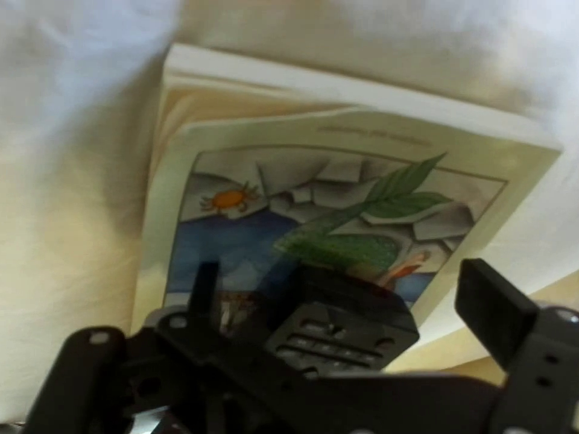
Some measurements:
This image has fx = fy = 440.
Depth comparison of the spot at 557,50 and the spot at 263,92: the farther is the spot at 557,50.
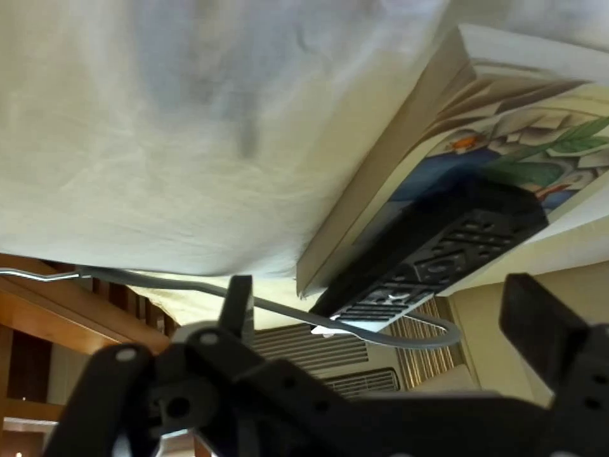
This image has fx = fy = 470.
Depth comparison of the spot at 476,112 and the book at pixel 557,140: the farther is the book at pixel 557,140.
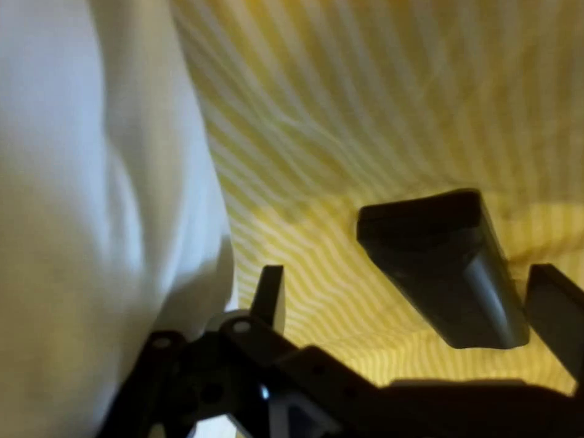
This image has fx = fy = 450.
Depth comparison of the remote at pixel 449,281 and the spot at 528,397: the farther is the remote at pixel 449,281.
